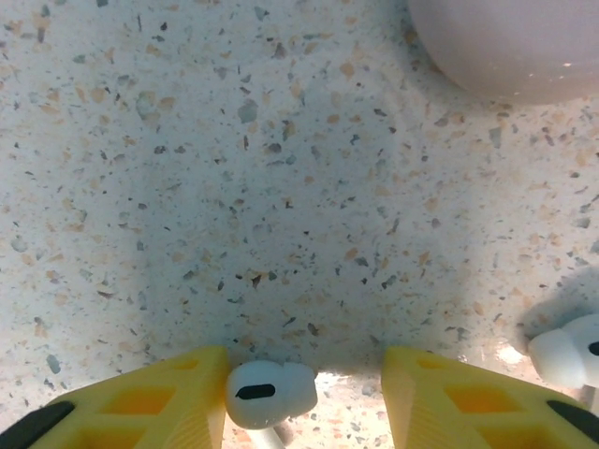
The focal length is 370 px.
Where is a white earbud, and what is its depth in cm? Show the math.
Pixel: (270, 392)
Endpoints: (226, 405), (315, 405)
Span in pixels = 315 - 226 = 89 px
Physical span ≈ 2.2 cm
Depth = focal length · physical span / span in pixels = 370 · 2.2 / 89 = 9.1 cm
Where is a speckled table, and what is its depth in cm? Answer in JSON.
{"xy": [281, 167], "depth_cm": 8.4}
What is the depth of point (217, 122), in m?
0.08
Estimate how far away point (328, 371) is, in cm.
9.4
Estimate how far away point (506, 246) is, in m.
0.08
